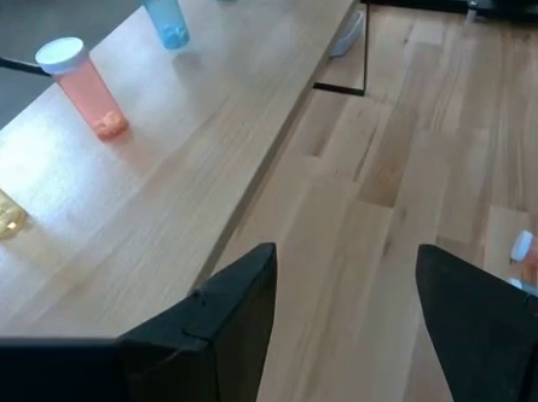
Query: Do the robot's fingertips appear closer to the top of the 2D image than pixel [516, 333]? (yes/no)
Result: yes
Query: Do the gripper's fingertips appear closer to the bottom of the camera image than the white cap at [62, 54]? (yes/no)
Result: yes
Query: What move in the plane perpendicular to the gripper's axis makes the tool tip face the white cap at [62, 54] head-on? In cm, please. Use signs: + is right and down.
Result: -15.4, -5.5
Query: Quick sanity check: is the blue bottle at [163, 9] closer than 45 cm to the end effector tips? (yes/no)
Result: yes
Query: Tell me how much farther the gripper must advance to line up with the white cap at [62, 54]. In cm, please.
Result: 13.4
